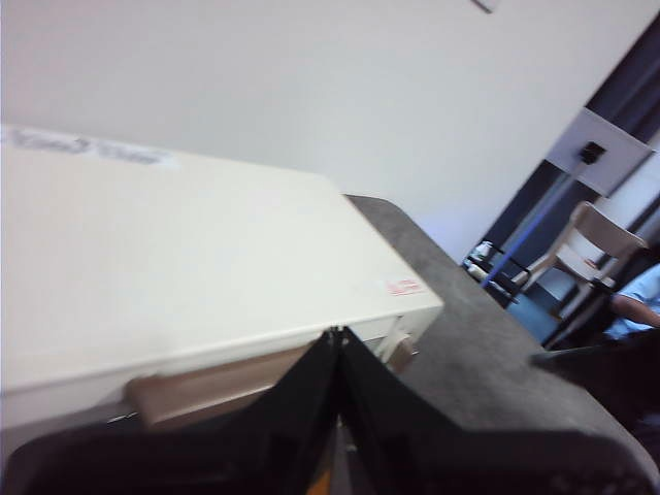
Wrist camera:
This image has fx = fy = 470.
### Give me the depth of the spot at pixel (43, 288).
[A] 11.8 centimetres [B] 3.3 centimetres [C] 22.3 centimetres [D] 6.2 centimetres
C

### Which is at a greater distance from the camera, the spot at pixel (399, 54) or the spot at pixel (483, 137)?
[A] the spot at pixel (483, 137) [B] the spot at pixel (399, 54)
A

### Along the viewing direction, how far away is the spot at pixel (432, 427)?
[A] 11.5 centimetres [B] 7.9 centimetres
B

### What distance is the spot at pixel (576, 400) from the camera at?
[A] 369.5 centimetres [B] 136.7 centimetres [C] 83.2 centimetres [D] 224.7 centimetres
C

